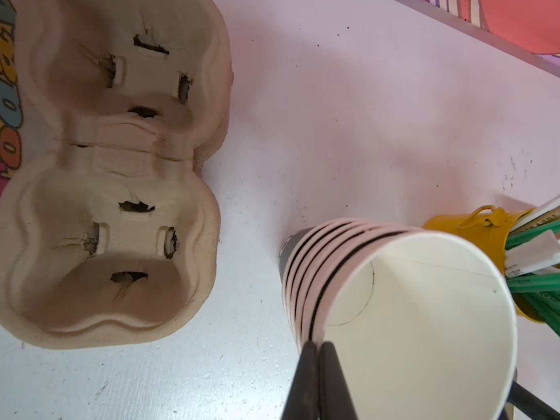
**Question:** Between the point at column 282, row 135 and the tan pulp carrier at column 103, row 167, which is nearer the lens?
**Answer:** tan pulp carrier at column 103, row 167

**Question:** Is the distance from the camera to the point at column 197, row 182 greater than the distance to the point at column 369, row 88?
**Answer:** no

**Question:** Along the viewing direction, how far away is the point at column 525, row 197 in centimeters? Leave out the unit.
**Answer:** 35.3

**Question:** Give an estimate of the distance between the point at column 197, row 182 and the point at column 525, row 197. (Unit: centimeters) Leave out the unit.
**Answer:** 44.4

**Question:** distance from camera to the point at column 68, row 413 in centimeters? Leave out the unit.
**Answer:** 25.0

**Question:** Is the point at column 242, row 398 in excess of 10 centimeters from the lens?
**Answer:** yes

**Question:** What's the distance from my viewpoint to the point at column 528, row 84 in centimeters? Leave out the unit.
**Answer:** 36.7

